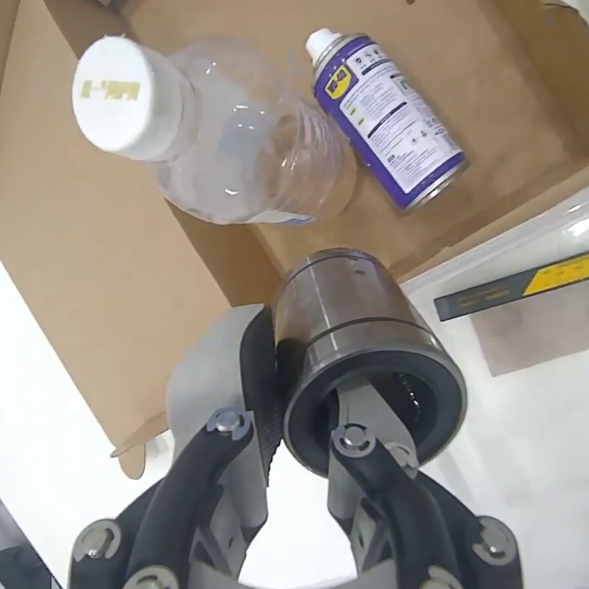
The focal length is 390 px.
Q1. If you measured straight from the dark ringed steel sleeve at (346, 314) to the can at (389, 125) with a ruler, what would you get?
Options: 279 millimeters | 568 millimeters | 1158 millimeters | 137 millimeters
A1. 137 millimeters

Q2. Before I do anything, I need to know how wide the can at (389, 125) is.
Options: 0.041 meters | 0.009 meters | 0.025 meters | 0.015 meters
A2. 0.041 meters

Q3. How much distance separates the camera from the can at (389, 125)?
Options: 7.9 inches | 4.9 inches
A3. 7.9 inches

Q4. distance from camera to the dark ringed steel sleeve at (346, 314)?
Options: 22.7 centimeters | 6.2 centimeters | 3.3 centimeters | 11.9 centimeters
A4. 11.9 centimeters

